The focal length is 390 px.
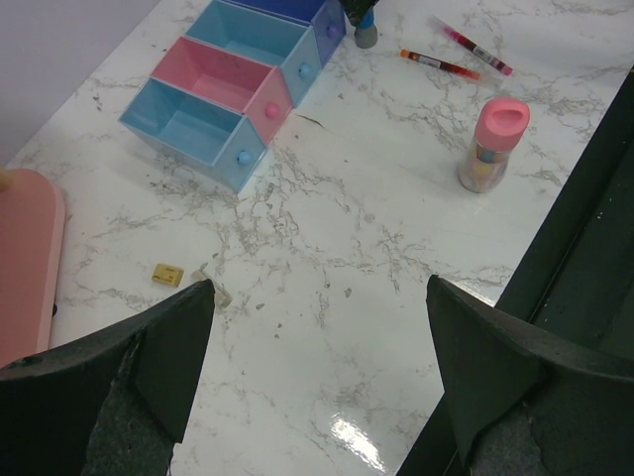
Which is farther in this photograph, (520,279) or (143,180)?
(143,180)

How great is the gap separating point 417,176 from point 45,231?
0.489 metres

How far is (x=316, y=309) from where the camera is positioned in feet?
1.446

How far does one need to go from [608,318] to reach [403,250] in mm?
213

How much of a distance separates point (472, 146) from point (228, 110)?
283mm

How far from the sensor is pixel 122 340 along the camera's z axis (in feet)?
0.286

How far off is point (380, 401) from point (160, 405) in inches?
13.30

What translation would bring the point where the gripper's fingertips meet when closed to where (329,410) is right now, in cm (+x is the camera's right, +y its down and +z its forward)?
(0.9, 15.9, 25.4)

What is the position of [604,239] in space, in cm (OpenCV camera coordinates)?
(30.1, 0.0, 40.9)

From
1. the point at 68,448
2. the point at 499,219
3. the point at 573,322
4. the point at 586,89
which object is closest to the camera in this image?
the point at 68,448

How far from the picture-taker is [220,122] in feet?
1.717

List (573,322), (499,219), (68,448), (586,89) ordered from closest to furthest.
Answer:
(68,448) < (573,322) < (499,219) < (586,89)

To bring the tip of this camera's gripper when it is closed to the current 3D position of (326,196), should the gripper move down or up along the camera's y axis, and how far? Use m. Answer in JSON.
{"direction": "up", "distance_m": 0.072}

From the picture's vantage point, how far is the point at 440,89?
1.675 feet

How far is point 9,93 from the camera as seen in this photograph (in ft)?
1.833

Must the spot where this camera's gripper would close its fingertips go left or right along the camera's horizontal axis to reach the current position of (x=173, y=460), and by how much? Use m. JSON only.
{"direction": "left", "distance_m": 0.041}

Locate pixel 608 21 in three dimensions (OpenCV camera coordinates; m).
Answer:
(0.374, -0.285, 0.503)

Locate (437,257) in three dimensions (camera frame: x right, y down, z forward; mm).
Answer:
(129, 20, 437)

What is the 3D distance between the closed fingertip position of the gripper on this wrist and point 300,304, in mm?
303

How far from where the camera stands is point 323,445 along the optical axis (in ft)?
1.289

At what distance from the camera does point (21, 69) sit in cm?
55.6

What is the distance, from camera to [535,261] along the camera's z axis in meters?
0.419

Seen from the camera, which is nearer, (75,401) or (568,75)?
(75,401)

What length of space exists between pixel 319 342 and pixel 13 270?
0.409 m

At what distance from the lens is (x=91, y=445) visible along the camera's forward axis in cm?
7.1

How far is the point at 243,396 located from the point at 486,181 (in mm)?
356
